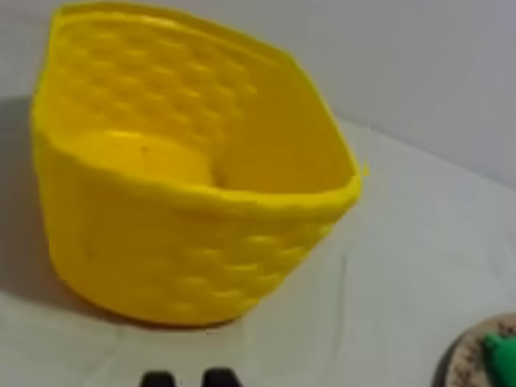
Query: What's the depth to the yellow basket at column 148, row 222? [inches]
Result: 12.6 inches
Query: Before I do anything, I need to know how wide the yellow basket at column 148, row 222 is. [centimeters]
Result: 17.4 centimeters
